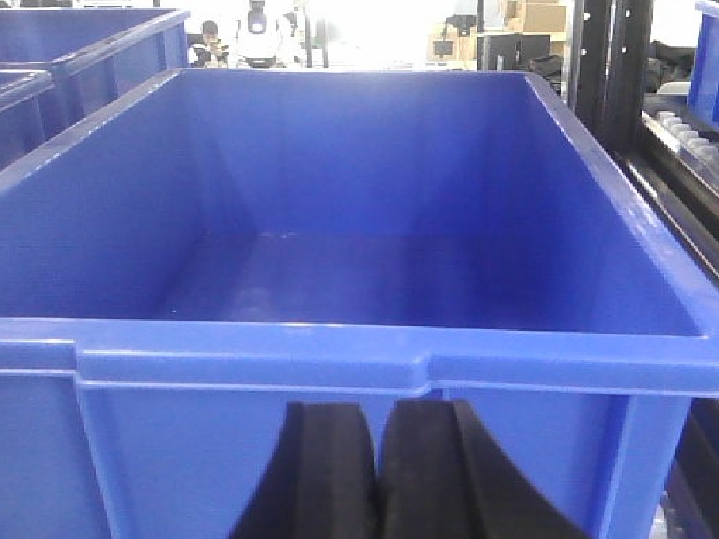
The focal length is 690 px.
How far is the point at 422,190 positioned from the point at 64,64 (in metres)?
0.377

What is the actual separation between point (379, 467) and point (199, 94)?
0.619 metres

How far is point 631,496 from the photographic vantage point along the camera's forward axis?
11.08 inches

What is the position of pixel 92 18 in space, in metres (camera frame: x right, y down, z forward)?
(-0.414, -0.389, 1.099)

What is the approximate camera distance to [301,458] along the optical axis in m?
0.093

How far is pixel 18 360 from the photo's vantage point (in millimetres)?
255

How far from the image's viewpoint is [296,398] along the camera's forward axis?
0.262 metres

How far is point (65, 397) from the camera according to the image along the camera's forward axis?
270 mm

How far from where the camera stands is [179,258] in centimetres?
63.9

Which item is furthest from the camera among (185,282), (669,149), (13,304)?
(669,149)

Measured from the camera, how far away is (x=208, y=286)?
620 mm

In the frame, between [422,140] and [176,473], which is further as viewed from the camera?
[422,140]

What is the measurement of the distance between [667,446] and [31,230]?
342 mm

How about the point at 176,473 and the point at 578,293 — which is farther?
the point at 578,293

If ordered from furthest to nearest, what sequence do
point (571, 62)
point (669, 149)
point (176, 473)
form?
point (571, 62), point (669, 149), point (176, 473)

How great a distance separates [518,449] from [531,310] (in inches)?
11.61

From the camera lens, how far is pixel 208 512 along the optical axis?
0.298 meters

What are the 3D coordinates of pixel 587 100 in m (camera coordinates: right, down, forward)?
(0.327, -0.243, 0.995)

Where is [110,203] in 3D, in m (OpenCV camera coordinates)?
(-0.175, -0.047, 0.499)

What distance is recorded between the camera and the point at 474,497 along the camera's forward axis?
84 mm

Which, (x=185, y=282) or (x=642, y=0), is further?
(x=642, y=0)

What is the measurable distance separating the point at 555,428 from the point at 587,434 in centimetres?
1.3
